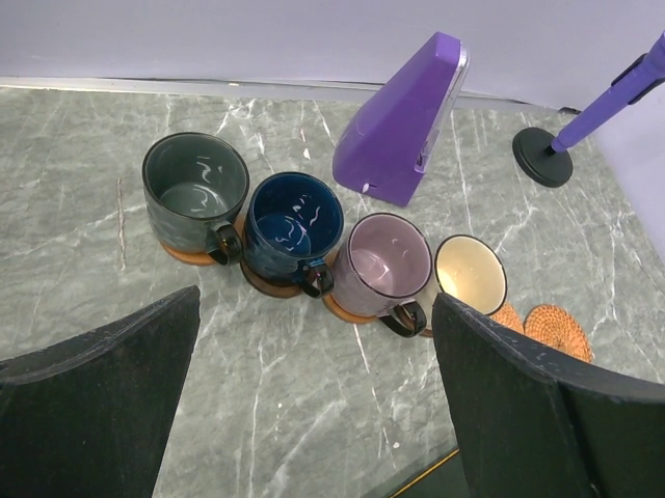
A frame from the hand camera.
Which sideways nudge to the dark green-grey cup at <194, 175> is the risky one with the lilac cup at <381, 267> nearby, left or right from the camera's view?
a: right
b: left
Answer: a
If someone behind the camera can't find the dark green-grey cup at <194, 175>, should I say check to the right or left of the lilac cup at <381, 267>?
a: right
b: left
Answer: b
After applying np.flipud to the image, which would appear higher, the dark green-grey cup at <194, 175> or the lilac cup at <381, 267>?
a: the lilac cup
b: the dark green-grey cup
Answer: a
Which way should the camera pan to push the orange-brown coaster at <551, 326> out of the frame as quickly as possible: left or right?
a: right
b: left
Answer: b
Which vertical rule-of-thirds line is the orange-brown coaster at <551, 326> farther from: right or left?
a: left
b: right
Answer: a
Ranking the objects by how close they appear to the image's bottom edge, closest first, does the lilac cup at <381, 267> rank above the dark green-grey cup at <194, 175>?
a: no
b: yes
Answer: b
